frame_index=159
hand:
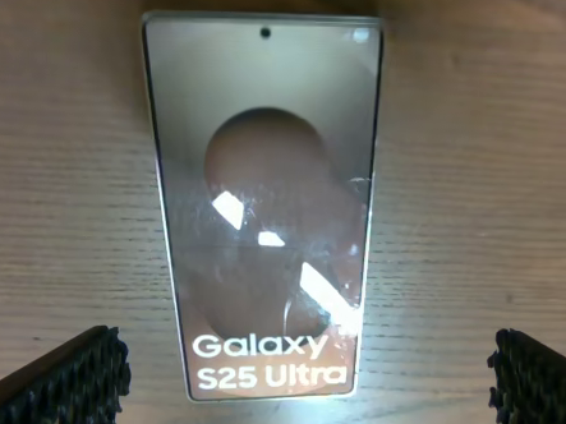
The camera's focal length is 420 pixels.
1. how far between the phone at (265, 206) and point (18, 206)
9.2cm
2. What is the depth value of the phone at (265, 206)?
15.0cm
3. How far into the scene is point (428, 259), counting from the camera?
17.8cm
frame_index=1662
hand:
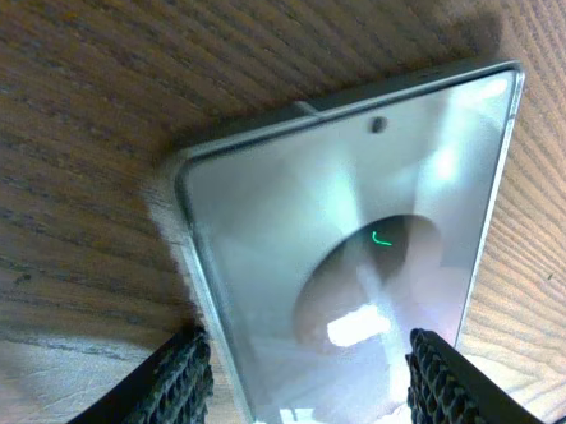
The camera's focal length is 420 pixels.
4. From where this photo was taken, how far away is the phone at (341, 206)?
8.3cm
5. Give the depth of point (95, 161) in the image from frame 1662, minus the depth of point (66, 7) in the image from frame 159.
-6.7cm
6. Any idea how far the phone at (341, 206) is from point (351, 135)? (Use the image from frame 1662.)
1.5cm
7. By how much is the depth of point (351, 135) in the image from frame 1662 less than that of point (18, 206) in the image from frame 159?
8.6cm
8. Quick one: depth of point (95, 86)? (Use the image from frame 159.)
14.5cm
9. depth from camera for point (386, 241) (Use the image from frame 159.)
17.4cm
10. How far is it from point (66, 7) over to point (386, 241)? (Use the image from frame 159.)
14.1cm
